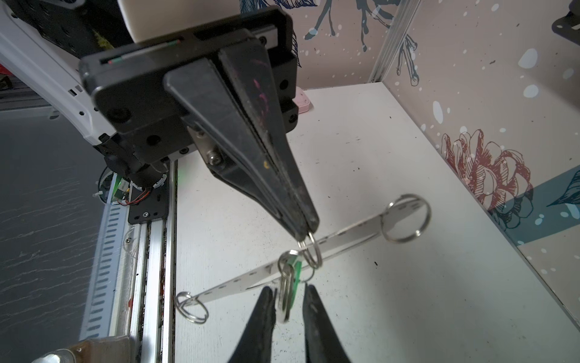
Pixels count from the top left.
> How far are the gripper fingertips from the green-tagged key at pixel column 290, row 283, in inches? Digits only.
0.2
